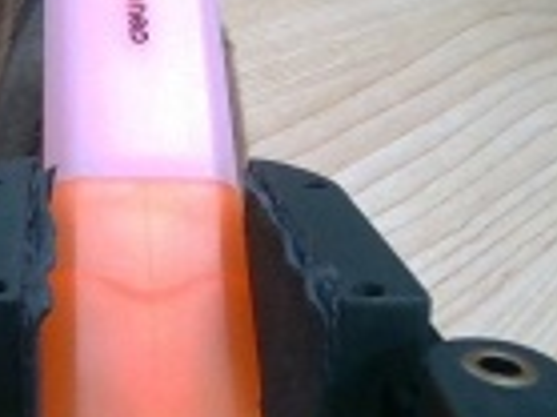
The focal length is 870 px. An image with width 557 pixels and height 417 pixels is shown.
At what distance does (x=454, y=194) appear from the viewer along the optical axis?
0.283 metres

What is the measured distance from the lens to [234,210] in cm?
9.7

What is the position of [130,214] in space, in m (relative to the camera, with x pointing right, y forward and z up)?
(-0.016, 0.092, -0.001)

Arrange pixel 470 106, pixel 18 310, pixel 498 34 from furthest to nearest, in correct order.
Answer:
pixel 498 34 → pixel 470 106 → pixel 18 310

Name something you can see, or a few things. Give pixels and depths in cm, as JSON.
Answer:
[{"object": "highlighter", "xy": [142, 198], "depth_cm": 9.3}]

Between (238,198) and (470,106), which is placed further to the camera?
(470,106)

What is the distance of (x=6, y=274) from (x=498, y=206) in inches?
9.03

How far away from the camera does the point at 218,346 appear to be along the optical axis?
0.087m

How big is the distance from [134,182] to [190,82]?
1.5cm

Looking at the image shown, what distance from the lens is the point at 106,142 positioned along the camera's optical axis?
96 millimetres

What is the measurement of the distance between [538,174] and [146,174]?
0.754ft

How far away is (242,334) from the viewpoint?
8.9cm

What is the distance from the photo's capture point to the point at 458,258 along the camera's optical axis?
0.264 metres

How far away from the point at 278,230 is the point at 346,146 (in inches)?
7.59

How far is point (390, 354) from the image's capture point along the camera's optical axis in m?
0.080

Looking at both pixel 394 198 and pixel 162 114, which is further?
pixel 394 198

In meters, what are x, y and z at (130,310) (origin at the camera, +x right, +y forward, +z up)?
(-0.015, 0.087, -0.010)

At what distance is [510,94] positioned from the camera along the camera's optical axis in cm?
33.1
